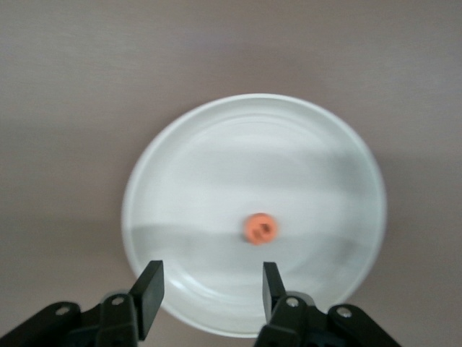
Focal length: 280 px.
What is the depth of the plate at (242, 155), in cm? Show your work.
Actual span ≈ 20.1 cm
Edge pixels: (128, 256), (377, 167)
Span in pixels = sqrt((377 - 128)^2 + (256 - 167)^2) = 264 px
Depth = focal length * actual span / span in pixels = 280 * 20.1 / 264 = 21.3 cm
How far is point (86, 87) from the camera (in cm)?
20.8
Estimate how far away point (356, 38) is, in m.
0.211
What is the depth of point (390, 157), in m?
0.233
